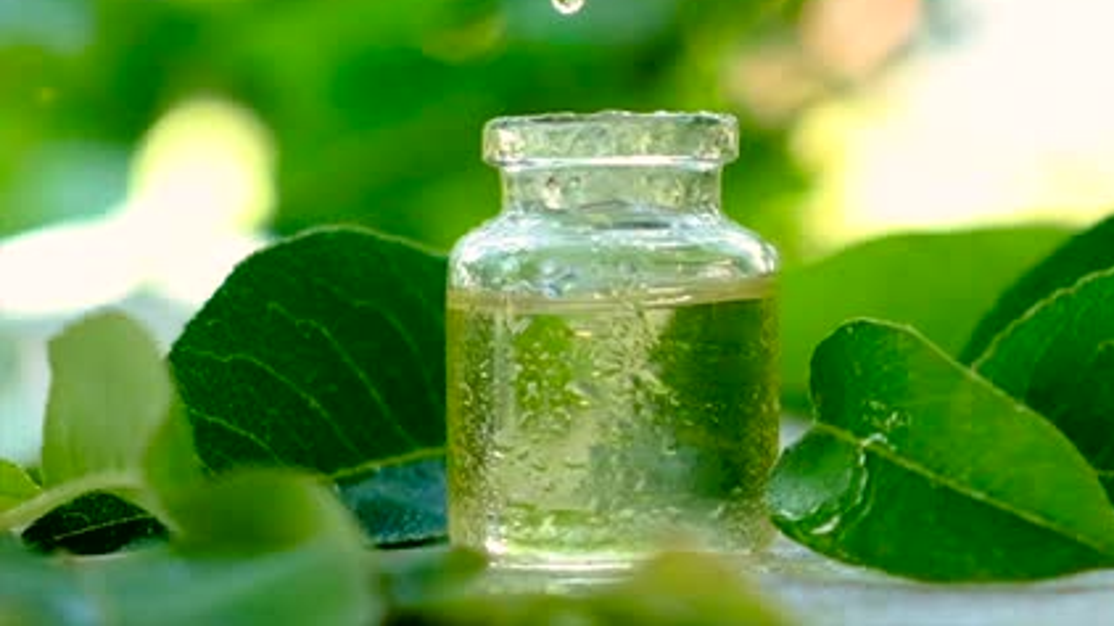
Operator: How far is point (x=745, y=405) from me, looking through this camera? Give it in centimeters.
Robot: about 32.1 centimeters
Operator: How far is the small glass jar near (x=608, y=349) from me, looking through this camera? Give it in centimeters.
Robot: about 31.4 centimeters
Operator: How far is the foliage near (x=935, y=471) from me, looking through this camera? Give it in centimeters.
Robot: about 28.5 centimeters
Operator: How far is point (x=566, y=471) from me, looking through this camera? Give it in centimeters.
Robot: about 31.6 centimeters
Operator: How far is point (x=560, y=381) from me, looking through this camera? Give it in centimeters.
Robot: about 31.5 centimeters
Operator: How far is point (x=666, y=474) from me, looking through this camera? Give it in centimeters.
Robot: about 31.6 centimeters
